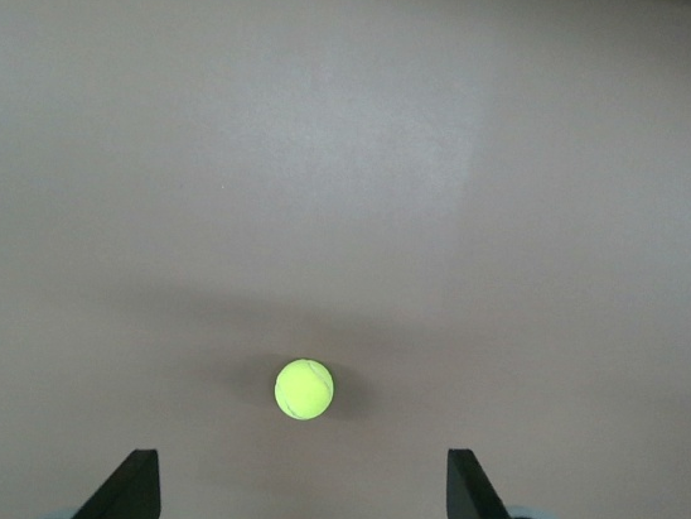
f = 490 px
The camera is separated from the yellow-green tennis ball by 524 mm.
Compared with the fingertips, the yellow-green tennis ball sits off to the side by 24 mm left.
